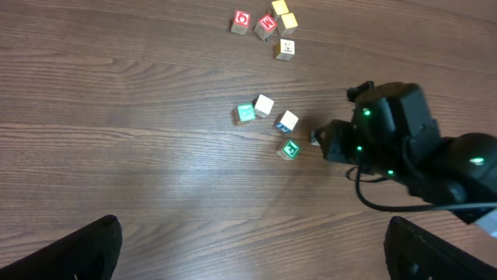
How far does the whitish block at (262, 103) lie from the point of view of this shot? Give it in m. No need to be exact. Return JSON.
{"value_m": 0.47}
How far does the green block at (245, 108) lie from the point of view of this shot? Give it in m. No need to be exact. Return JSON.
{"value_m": 0.46}
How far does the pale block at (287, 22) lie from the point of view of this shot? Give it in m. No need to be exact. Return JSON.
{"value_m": 0.52}
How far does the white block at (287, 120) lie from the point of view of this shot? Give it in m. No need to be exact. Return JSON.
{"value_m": 0.49}
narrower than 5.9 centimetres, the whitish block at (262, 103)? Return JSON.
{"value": true}
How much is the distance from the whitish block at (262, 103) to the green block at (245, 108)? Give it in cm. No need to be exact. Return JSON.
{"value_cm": 4}
